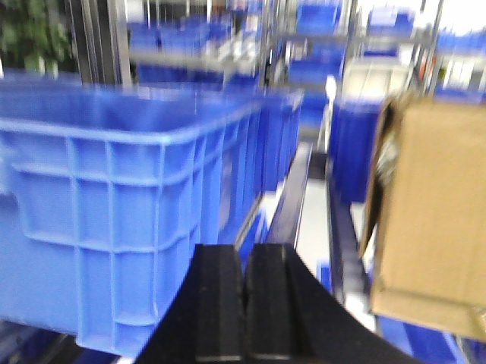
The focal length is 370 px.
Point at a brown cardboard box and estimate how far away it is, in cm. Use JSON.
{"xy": [432, 211], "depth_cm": 29.6}
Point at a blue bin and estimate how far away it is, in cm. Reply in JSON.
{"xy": [115, 196], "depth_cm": 23.1}
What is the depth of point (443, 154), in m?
0.285
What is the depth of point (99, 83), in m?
0.913
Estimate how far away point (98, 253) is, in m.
0.248
